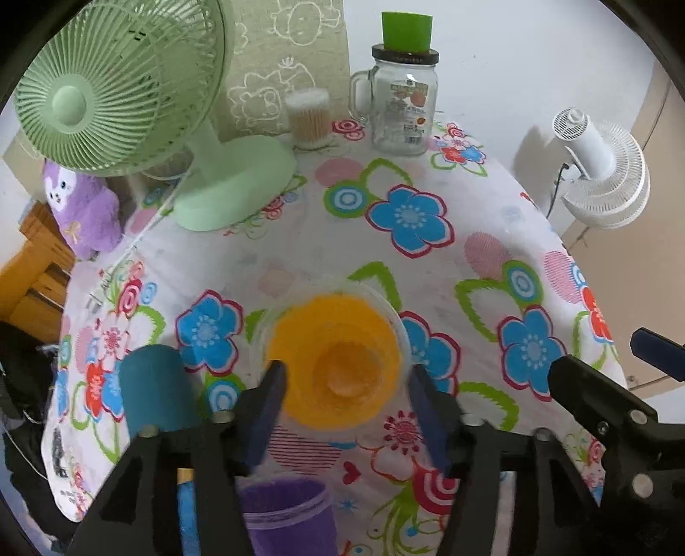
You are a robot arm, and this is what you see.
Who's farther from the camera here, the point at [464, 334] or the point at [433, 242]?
point at [433, 242]
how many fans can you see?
there are two fans.
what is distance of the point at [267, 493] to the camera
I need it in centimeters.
13.5
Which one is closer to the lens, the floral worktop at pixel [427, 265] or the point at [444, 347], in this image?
point at [444, 347]
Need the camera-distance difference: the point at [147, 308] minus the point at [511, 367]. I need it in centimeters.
4.9
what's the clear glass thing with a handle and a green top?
it's a glass mason jar mug.
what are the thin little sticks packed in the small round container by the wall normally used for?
picking teeth or cleaning small spots
